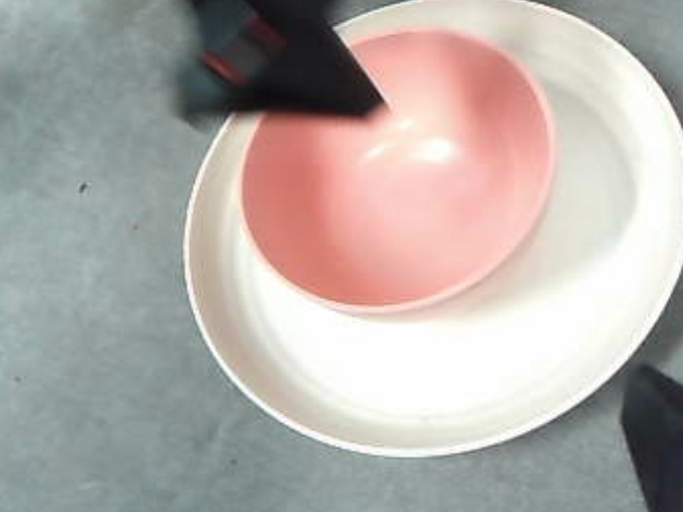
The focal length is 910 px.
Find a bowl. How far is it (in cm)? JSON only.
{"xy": [389, 210], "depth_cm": 38.6}
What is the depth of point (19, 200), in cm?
47.2
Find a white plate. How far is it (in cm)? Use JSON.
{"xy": [470, 372], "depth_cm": 34.2}
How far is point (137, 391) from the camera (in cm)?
39.5
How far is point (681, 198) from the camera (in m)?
0.331
